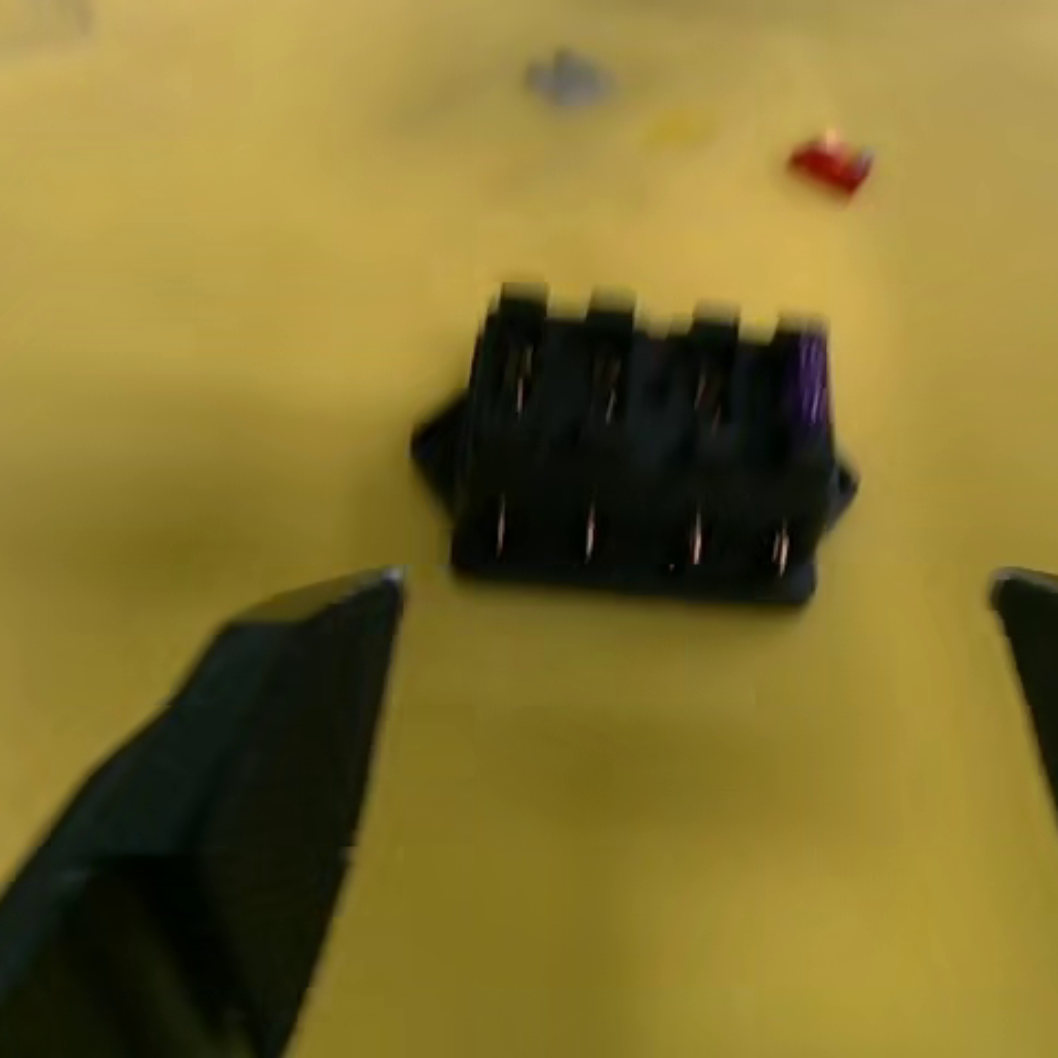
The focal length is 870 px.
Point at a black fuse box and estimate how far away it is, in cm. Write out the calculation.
Location: (618, 452)
Endpoints: (622, 589), (648, 326)
Size in pixels = sqrt((648 - 622)^2 + (589 - 326)^2) = 264 px
Actual size: about 4.4 cm
Distance from the camera = focal length * actual size / size in pixels = 870 * 4.4 / 264 = 14.5 cm
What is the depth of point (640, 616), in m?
0.147
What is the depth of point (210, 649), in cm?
7.1
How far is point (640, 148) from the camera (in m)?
0.207
